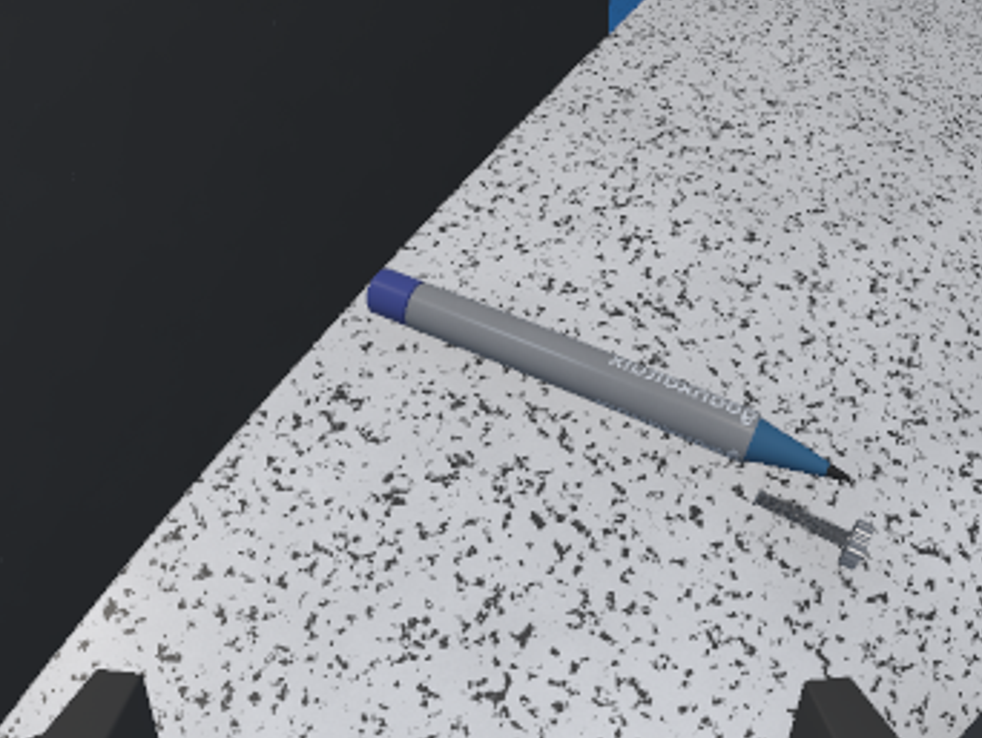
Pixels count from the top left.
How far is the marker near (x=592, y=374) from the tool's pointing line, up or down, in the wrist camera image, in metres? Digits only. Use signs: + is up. +0.013
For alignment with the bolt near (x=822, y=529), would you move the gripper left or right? right
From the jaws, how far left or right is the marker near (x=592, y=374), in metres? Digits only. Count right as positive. +0.030
